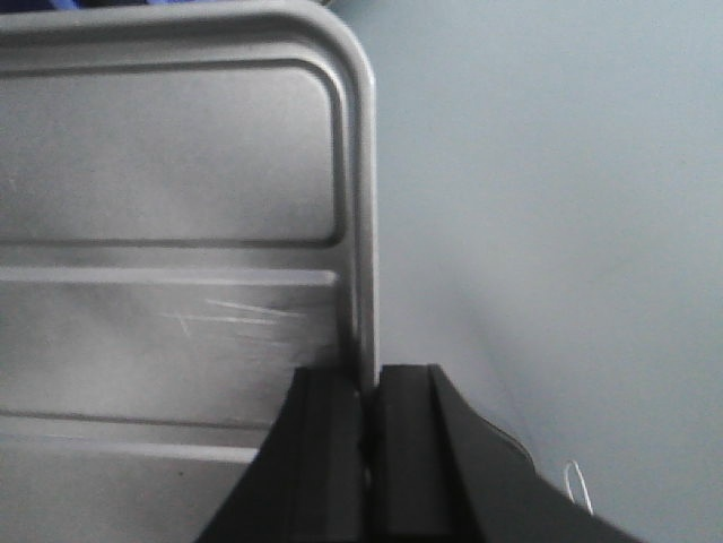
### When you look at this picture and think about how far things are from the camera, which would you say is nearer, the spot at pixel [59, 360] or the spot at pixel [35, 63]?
the spot at pixel [35, 63]

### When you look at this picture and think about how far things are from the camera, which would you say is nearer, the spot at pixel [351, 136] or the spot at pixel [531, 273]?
the spot at pixel [351, 136]

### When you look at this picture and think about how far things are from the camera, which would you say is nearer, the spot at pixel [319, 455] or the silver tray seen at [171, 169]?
the spot at pixel [319, 455]

